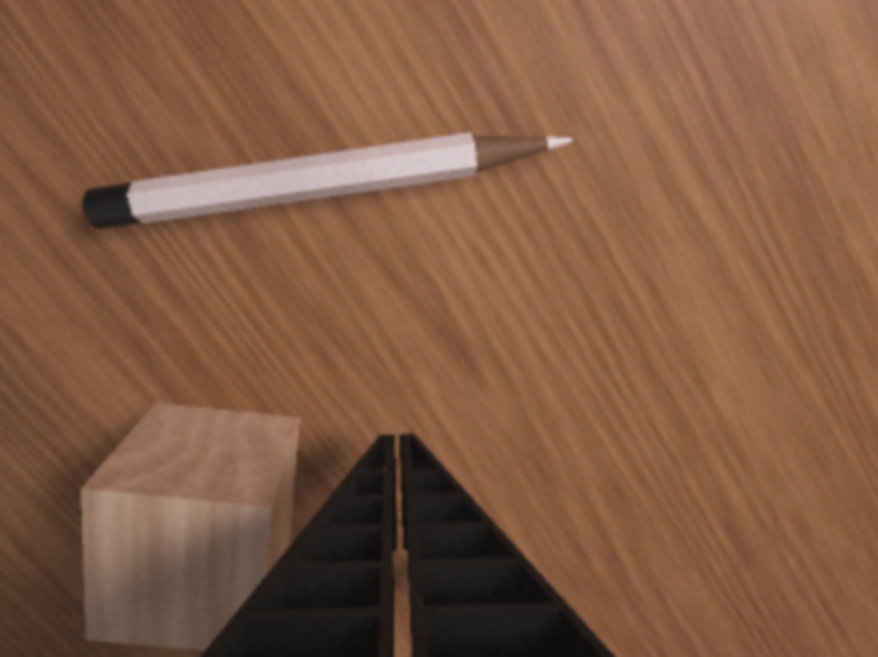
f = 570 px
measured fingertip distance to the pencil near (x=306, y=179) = 0.066 m
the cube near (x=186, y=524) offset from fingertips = left: 0.045 m, down: 0.009 m, back: 0.017 m
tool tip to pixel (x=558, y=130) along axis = 0.021 m
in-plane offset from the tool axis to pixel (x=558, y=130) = right: 0.039 m, up: 0.073 m
